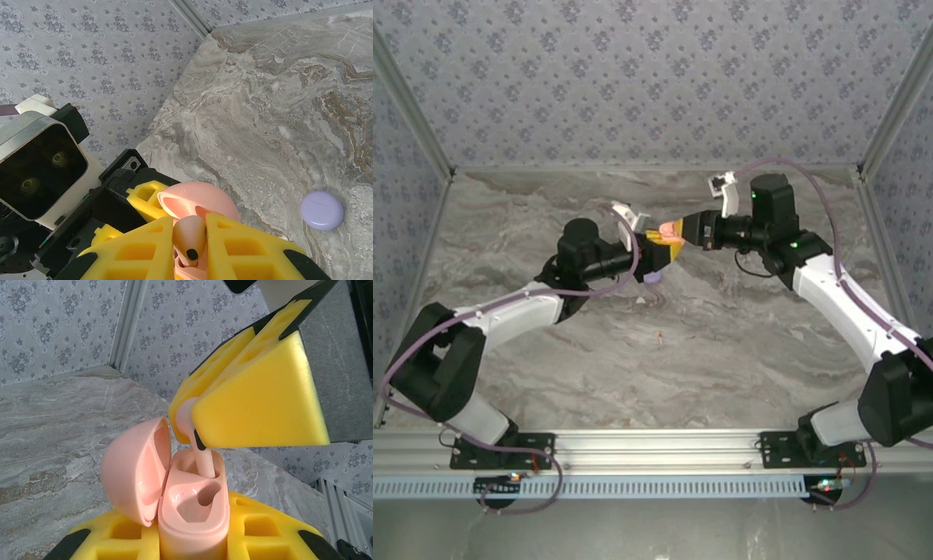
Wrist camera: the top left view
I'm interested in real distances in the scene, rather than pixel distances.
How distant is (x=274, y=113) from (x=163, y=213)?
35.9cm

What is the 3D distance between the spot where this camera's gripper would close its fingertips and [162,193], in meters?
0.027

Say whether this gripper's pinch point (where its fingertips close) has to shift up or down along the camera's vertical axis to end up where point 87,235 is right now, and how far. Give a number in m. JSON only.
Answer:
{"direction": "down", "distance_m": 0.019}

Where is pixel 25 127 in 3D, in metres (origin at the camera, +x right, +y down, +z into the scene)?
(-0.078, -0.006, 0.108)

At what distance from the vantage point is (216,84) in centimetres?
59.0

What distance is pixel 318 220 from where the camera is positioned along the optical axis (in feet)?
0.923

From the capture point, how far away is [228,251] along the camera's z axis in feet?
0.221

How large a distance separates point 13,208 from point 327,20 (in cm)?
55.4

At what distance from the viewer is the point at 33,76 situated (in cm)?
58.0

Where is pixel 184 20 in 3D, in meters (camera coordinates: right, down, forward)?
(-0.010, -0.402, 0.761)

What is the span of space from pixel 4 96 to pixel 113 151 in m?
0.320

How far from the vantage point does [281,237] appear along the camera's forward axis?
320mm

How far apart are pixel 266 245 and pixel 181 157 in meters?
0.490

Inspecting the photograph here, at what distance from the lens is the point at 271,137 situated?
407 mm

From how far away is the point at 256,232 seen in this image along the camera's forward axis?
0.242 ft

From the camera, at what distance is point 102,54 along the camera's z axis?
65.5cm

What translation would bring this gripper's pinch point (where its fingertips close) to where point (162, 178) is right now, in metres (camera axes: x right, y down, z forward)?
(-0.017, -0.011, 0.052)

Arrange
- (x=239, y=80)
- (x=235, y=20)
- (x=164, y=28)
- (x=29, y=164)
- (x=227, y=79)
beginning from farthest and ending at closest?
(x=164, y=28), (x=235, y=20), (x=227, y=79), (x=239, y=80), (x=29, y=164)

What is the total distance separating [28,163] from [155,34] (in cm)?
70.7

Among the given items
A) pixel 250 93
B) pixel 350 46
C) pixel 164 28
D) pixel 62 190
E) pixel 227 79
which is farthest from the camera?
pixel 164 28

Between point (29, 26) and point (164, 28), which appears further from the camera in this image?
point (164, 28)

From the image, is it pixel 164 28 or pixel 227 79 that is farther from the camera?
pixel 164 28

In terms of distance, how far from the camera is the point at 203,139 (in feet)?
1.738

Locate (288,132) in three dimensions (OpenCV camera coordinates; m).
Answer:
(0.173, -0.014, 0.389)

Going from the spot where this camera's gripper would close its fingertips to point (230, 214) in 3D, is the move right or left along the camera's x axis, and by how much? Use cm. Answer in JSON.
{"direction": "right", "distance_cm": 1.8}

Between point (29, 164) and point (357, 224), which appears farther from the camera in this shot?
point (357, 224)
